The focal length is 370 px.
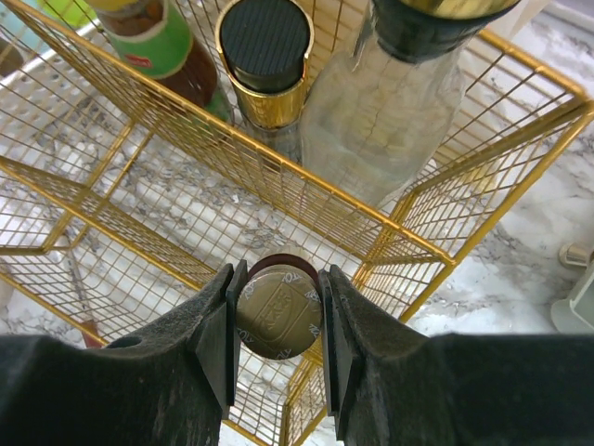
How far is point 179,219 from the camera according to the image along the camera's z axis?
360 millimetres

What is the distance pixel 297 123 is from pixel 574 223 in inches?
12.34

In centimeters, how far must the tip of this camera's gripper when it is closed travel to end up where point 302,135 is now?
6.1

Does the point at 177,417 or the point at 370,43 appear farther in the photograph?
the point at 370,43

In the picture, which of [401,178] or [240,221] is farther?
[240,221]

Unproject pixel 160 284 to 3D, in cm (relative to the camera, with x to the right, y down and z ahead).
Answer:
(-13.7, 5.8, 35.4)

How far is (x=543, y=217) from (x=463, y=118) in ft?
0.810

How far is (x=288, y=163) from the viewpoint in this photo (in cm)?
16.0

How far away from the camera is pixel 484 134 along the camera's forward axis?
0.182 meters

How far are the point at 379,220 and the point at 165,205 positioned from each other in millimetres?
262

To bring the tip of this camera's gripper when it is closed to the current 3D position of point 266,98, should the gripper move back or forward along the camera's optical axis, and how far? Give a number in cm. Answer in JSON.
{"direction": "forward", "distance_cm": 2.5}

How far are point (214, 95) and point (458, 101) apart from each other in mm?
168

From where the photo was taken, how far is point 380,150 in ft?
0.454

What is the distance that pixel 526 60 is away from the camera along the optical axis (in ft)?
0.416

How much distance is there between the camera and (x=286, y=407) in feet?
0.988

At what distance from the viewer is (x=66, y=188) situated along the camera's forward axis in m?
0.287

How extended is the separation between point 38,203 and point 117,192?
81mm

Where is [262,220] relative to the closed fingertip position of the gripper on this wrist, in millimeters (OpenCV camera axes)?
(-31, -24, 211)

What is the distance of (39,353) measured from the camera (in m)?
0.035

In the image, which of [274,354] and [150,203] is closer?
[274,354]

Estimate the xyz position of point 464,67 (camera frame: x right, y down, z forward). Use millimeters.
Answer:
(67, -65, 147)

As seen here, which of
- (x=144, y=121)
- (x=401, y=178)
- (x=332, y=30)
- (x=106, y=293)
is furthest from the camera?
(x=106, y=293)

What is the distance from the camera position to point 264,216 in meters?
0.360

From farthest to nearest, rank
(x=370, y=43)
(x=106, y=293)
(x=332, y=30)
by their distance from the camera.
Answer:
(x=106, y=293)
(x=332, y=30)
(x=370, y=43)

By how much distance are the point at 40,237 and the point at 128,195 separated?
97 millimetres

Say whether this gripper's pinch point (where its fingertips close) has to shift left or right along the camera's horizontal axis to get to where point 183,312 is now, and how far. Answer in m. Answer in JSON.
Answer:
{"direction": "left", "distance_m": 0.024}

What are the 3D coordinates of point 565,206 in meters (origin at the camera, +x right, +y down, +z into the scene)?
(0.266, -0.019, 0.360)
